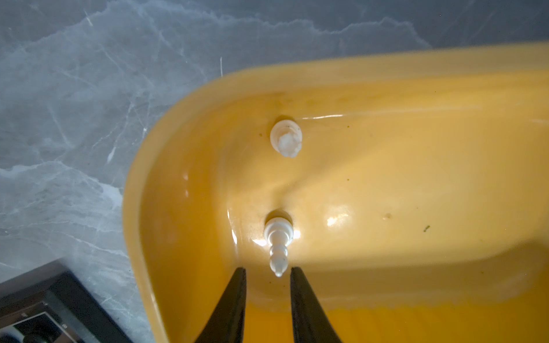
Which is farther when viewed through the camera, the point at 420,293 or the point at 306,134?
the point at 420,293

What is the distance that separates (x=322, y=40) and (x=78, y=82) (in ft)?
0.450

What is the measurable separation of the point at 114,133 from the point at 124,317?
148mm

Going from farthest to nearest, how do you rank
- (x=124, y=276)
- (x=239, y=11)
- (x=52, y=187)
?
(x=124, y=276) > (x=52, y=187) > (x=239, y=11)

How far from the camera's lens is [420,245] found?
0.462 feet

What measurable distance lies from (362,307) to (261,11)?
195 mm

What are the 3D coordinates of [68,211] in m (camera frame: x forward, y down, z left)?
(0.131, 0.026, 0.143)

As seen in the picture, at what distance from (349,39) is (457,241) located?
145 mm

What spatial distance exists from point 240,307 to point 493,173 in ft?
0.531

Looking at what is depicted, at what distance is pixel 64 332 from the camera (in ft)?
0.471

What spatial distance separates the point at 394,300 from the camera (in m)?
0.155

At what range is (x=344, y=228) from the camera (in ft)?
0.442

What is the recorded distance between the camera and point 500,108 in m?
0.111

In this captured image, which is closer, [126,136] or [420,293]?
[126,136]

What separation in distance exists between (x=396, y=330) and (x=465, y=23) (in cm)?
18.0

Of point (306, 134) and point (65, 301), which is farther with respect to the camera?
point (65, 301)

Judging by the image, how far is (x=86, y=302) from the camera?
0.492ft

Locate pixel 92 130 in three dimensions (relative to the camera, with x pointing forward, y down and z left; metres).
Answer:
(0.114, -0.023, 0.111)

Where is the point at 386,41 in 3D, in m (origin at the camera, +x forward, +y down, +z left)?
(0.103, -0.064, -0.059)

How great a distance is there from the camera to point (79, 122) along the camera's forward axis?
112mm

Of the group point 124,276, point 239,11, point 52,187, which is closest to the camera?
point 239,11

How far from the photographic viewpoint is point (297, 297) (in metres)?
0.075

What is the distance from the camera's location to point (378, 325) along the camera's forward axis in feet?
0.474
